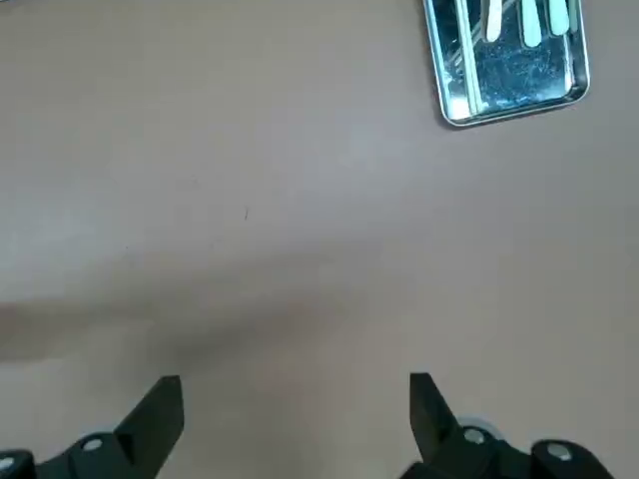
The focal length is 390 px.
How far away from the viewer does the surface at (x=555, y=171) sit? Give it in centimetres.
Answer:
Maybe 55.2 centimeters.
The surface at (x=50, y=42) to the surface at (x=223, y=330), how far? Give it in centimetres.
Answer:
I'd say 49.1 centimeters.
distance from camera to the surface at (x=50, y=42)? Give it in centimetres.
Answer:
Estimated at 55.5 centimeters.
